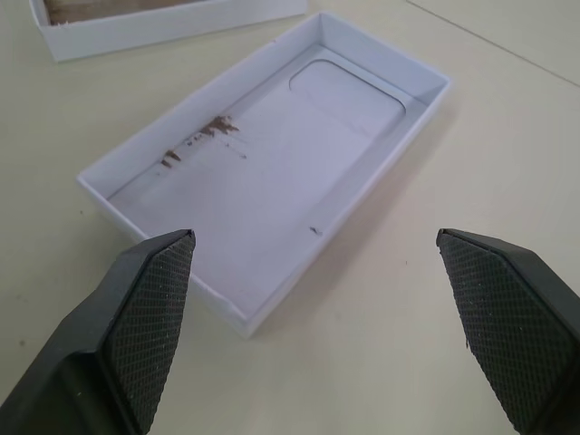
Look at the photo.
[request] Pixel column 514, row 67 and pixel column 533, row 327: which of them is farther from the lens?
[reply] Pixel column 514, row 67.
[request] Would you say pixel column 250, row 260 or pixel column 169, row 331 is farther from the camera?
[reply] Pixel column 250, row 260.
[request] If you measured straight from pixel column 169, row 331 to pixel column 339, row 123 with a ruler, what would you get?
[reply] 0.175 m.
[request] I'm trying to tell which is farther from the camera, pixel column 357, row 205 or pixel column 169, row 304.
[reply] Pixel column 357, row 205.
